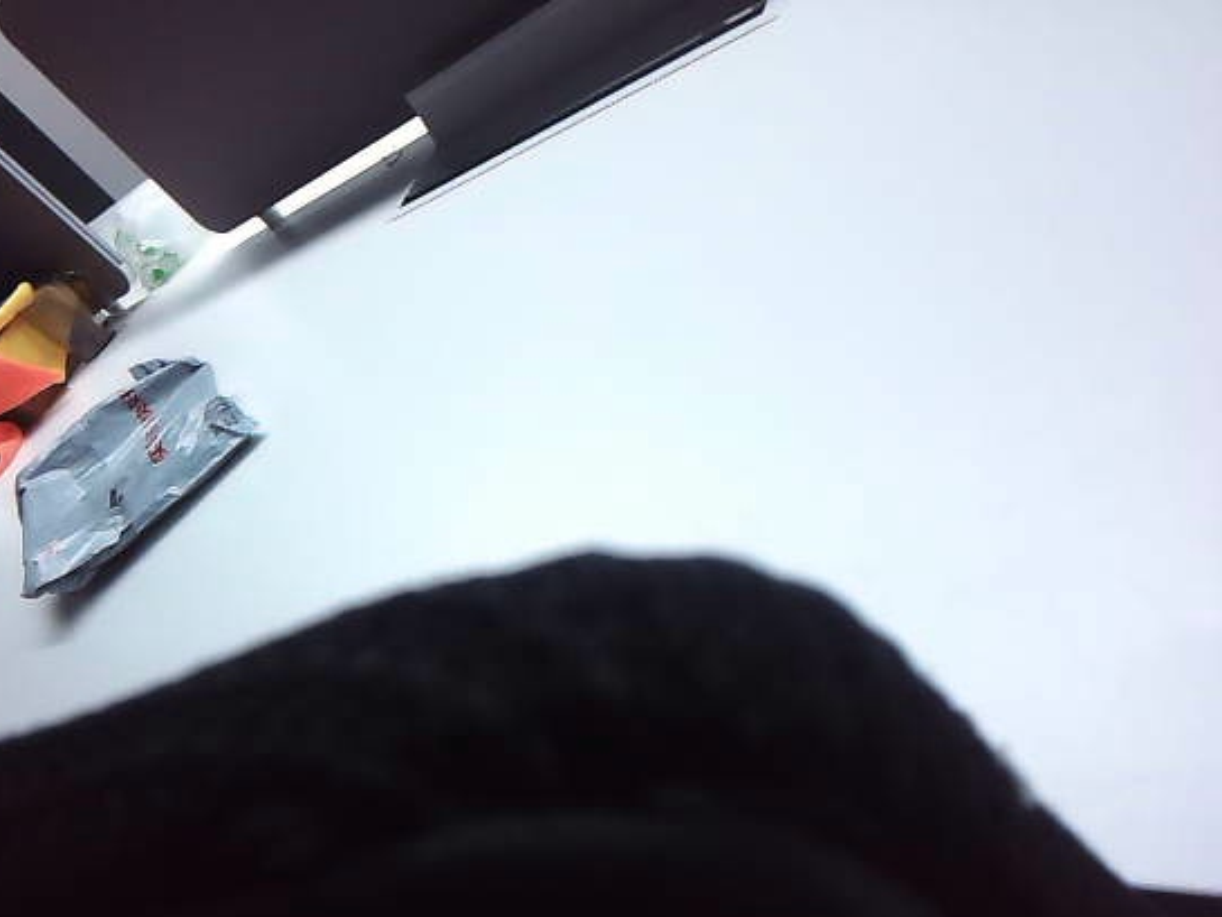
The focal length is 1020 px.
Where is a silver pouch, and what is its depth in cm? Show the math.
Position in the image: (126, 469)
Opposite edges: (20, 550), (216, 385)
Apparent span = √((216 − 20)² + (550 − 385)²) = 256 px
True span ≈ 21.5 cm
Distance from the camera = focal length × true span ÷ apparent span = 1020 × 21.5 ÷ 256 = 85.7 cm
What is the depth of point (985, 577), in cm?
31.4
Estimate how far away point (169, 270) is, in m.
1.661
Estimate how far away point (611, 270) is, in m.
0.612
